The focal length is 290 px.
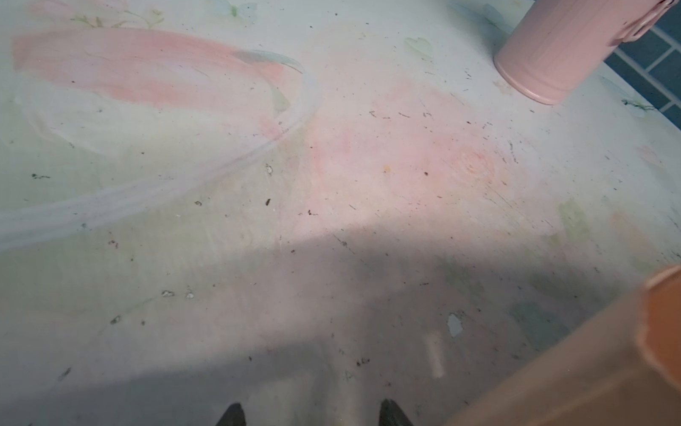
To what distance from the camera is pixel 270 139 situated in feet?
0.636

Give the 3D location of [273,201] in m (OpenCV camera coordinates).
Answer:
(-0.040, -0.005, 0.167)

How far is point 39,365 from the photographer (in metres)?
0.090

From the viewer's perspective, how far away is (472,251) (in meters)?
0.201

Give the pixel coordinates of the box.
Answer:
[619, 390]

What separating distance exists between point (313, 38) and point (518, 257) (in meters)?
0.244

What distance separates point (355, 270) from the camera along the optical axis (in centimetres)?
16.0

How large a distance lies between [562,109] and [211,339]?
0.443 m

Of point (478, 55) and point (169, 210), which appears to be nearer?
point (169, 210)

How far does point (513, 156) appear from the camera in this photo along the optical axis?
287mm

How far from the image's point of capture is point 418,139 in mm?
251

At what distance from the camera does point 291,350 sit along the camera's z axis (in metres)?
0.125

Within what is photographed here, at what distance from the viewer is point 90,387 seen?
0.300 ft

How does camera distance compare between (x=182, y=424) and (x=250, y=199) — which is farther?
(x=250, y=199)

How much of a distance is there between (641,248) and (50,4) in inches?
19.36

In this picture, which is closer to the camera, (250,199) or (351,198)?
(250,199)

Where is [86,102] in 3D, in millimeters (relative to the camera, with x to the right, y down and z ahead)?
(-149, -60, 160)

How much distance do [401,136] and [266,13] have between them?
0.168 meters
